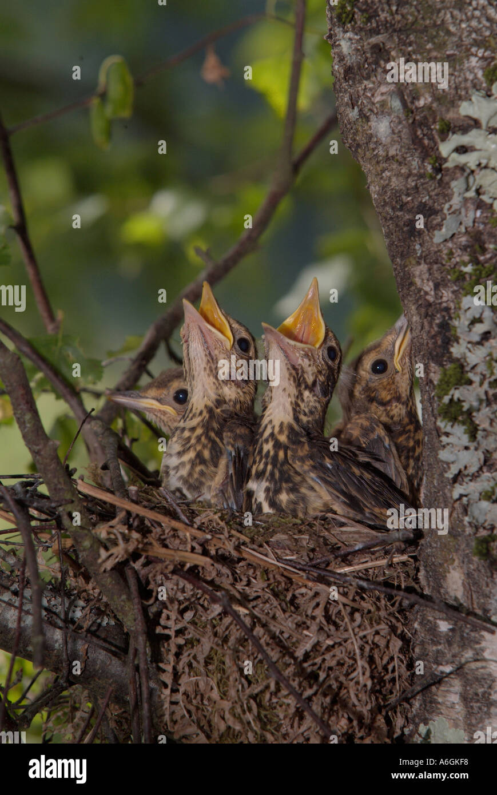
| breadth of the nestling bird near (301, 432) | 5.0 cm |
